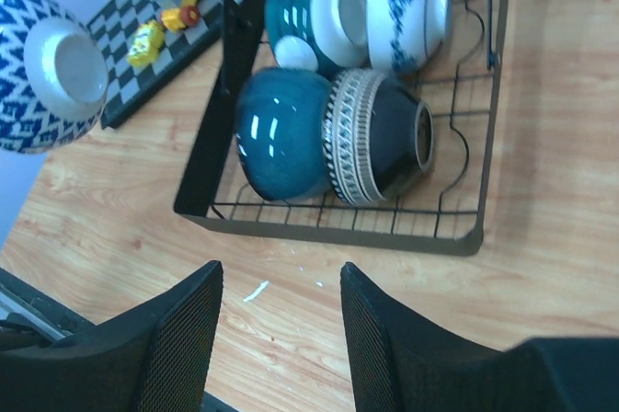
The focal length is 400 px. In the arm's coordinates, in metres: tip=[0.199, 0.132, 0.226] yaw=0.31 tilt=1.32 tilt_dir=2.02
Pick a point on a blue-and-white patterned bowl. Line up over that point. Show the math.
Blue-and-white patterned bowl: at (17, 41)
Going straight down, the gripper lands at: (411, 338)
Offset right in the image: about -0.165 m
Offset up in the image: about 0.157 m
Image right, in the arm's axes = (cos(yaw), sin(yaw)) = (cos(0.31), sin(0.31)) = (0.952, 0.305)
Image up, in the arm's axes = (-sin(yaw), cos(yaw)) = (-0.305, 0.952)
Move = offset right * image right + offset up * image up = -0.165 * (0.952, 0.305) + 0.157 * (-0.305, 0.952) = (-0.205, 0.099) m
Target = tip + move = (0.199, 0.132) + (-0.205, 0.099) = (-0.006, 0.231) m
Length of the move = sqrt((-0.205)^2 + 0.099^2) = 0.228 m
Lined up already (within 0.02 m)? 0.228 >= 0.02, so no
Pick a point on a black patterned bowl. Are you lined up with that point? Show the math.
Black patterned bowl: at (376, 124)
Going straight down, the gripper lands at: (411, 338)
Offset right in the image: about 0.016 m, after correcting for the viewing angle (in raw pixels, the point is left of the landing spot)
Offset up in the image: about 0.131 m
Image right, in the arm's axes = (cos(yaw), sin(yaw)) = (cos(0.31), sin(0.31)) = (0.952, 0.305)
Image up, in the arm's axes = (-sin(yaw), cos(yaw)) = (-0.305, 0.952)
Move = offset right * image right + offset up * image up = 0.016 * (0.952, 0.305) + 0.131 * (-0.305, 0.952) = (-0.025, 0.130) m
Target = tip + move = (0.199, 0.132) + (-0.025, 0.130) = (0.174, 0.262) m
Length of the move = sqrt((-0.025)^2 + 0.130^2) = 0.132 m
Lined up (within 0.02 m)? 0.132 >= 0.02, so no
